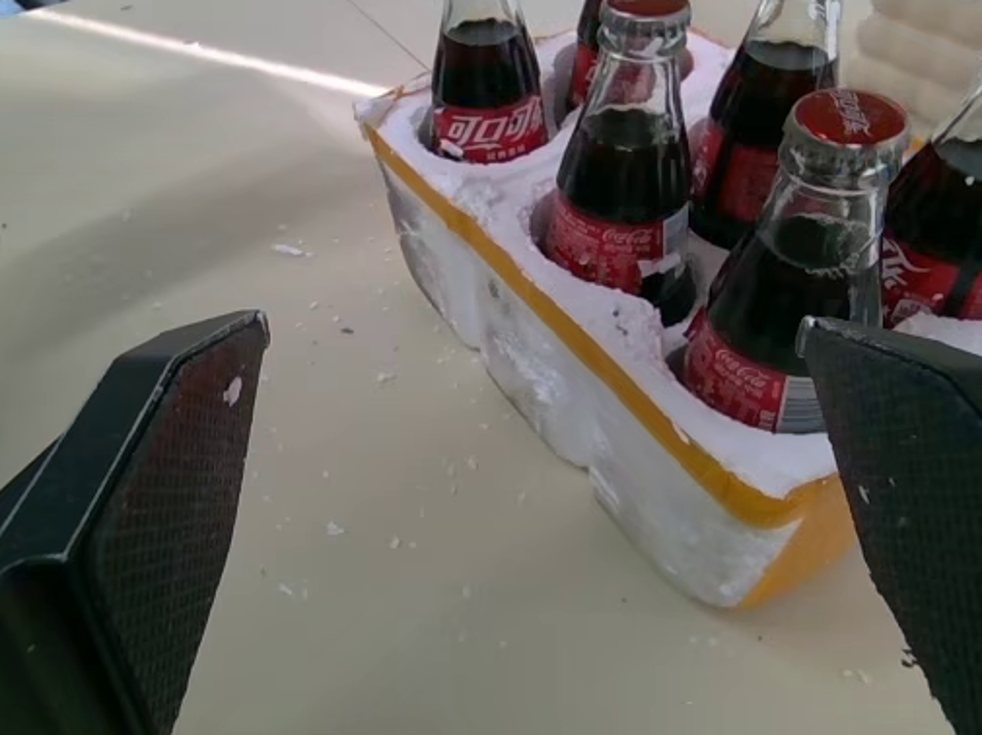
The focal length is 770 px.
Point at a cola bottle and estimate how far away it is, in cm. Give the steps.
Position in the image: (809, 261)
Opposite edges: (751, 231), (880, 291)
Apparent span = sqrt((880 - 751)^2 + (291 - 231)^2) = 142 px
Actual span: about 3.9 cm
Depth = focal length * actual span / apparent span = 770 * 3.9 / 142 = 21.1 cm
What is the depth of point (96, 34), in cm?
68.1
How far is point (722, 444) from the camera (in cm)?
21.8
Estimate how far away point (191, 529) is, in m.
0.074
